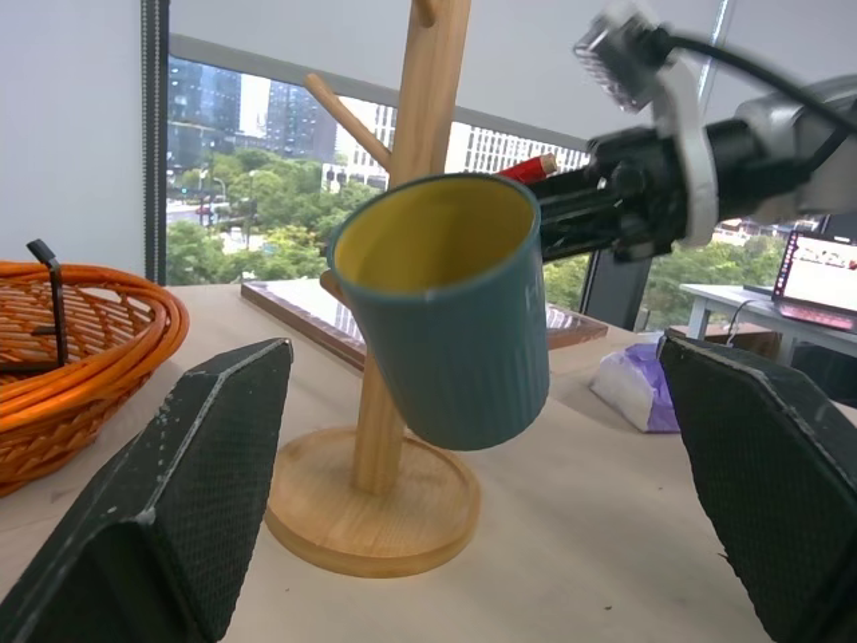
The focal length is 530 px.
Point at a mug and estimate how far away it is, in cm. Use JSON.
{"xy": [435, 348], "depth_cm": 18.9}
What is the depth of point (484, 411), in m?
0.215
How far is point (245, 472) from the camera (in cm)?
7.8
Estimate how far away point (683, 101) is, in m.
0.223
